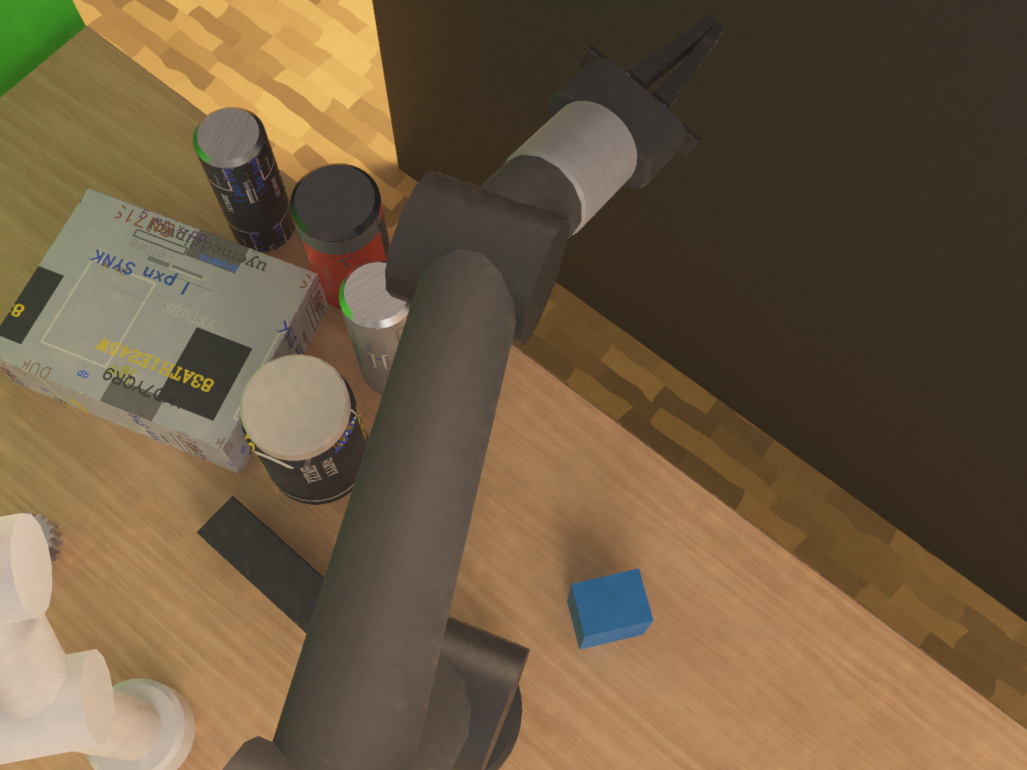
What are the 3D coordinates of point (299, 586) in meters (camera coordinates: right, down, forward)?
(-0.152, 0.143, 0.784)

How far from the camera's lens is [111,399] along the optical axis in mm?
807

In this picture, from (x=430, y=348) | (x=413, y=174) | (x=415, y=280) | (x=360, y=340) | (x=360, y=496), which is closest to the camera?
(x=360, y=496)

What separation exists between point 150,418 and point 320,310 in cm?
16.2

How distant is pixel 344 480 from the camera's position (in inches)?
31.77

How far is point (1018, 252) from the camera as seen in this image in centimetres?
95.6

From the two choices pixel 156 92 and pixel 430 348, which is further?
pixel 156 92

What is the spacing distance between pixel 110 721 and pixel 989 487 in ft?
3.346

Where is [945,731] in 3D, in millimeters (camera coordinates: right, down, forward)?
(306, 245, 781)

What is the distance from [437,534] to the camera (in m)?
0.526

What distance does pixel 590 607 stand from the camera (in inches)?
29.66

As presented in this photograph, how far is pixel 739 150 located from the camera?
3.638ft

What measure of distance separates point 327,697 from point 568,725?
1.157ft

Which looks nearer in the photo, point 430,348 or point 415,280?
point 430,348

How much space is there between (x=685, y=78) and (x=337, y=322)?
13.09 inches

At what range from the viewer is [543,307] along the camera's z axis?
2.301ft

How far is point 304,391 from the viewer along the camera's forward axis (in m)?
0.749
